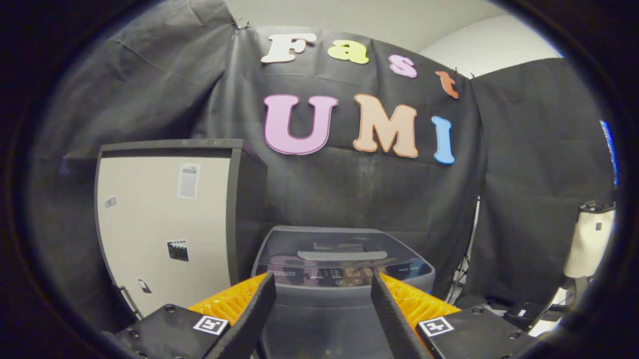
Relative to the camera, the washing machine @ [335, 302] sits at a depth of 9.5 in.
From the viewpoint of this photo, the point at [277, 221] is 30.0 in away.
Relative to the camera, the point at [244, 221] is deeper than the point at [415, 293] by 9.0 in.
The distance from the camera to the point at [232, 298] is 3.5 in.
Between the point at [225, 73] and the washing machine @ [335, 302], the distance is 41.8 in.
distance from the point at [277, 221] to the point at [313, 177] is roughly 9.6 in
